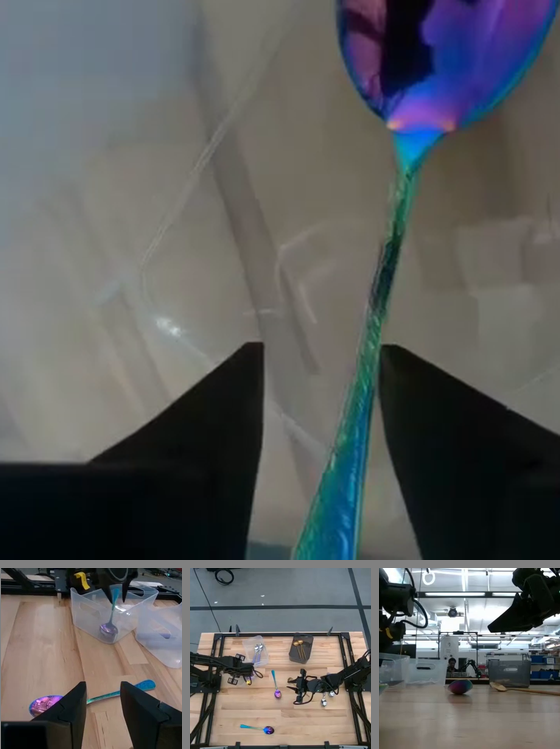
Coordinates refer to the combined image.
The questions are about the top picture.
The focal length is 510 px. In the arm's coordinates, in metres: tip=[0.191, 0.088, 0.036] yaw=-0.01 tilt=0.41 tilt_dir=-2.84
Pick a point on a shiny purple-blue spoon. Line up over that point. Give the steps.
Shiny purple-blue spoon: at (429, 62)
Where the gripper would land: (381, 282)
Gap right in the picture ≈ 0.010 m
Gap up in the picture ≈ 0.061 m
Picture right, in the arm's axes = (cos(yaw), sin(yaw)) = (cos(-0.01), sin(-0.01)) = (1.000, -0.010)
Picture up, in the arm's axes = (-sin(yaw), cos(yaw)) = (0.010, 1.000)
Move = gap right × picture right + gap up × picture up = 0.010 × (1.000, -0.010) + 0.061 × (0.010, 1.000) = (0.011, 0.061) m
New position = tip + move = (0.191, 0.088) + (0.011, 0.061) = (0.202, 0.149) m
Length of the move = √(0.011² + 0.061²) = 0.062 m
Already lined up (within 0.02 m)? 0.062 ≥ 0.02, so no
